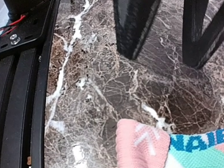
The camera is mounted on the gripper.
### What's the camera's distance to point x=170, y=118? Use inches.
5.1 inches.

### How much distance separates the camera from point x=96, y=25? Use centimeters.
22.0 centimeters, roughly.

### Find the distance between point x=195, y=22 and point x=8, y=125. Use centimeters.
I'd say 16.1 centimeters.

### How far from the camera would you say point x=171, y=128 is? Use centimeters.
12.4 centimeters or so.

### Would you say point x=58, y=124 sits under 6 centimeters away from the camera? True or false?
false

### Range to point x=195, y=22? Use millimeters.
112 millimeters.

